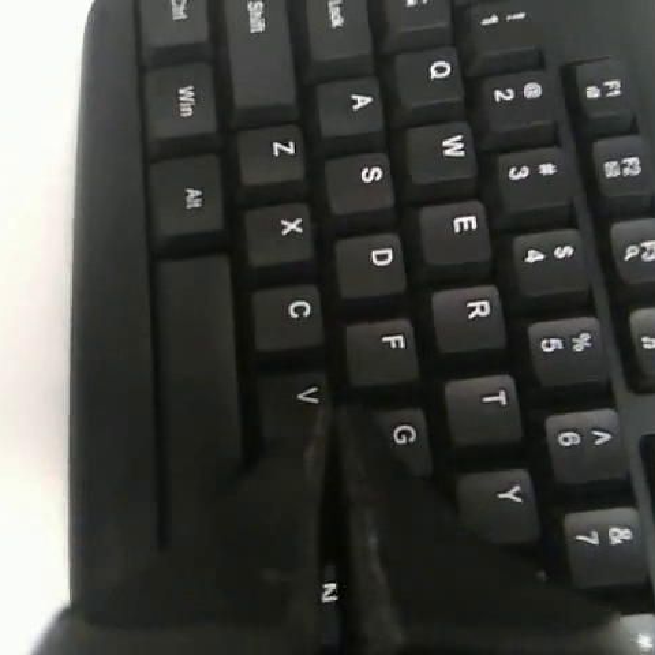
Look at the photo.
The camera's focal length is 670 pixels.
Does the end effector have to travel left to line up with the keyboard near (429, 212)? no
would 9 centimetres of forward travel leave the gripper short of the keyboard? no
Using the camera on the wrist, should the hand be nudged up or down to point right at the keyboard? up
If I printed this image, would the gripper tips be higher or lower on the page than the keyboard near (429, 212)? lower
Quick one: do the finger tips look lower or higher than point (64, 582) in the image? higher
